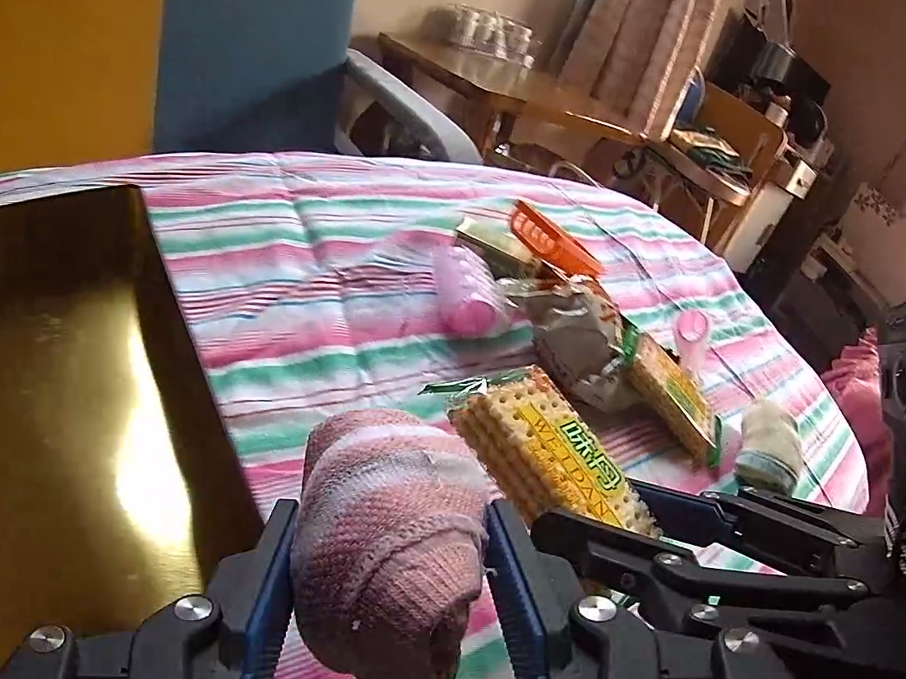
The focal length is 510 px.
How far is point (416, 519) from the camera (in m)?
0.097
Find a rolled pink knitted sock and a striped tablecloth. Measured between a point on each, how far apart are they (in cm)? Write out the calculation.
Rolled pink knitted sock: at (383, 535), depth ≈ 9.4 cm
Striped tablecloth: at (313, 248), depth ≈ 36.5 cm
Gap across the image ≈ 13.9 cm
Depth gap = 36.5 - 9.4 = 27.1 cm
Distance = sqrt(gap across the image^2 + depth gap^2) = sqrt(13.9^2 + 27.1^2) = 30.5 cm
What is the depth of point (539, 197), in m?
0.545
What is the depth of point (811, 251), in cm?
168.0
